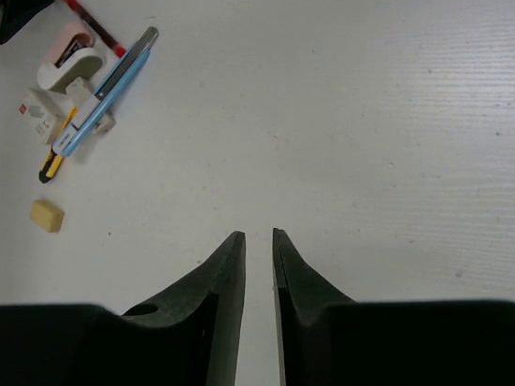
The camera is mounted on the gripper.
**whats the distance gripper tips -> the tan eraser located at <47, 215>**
308 millimetres.

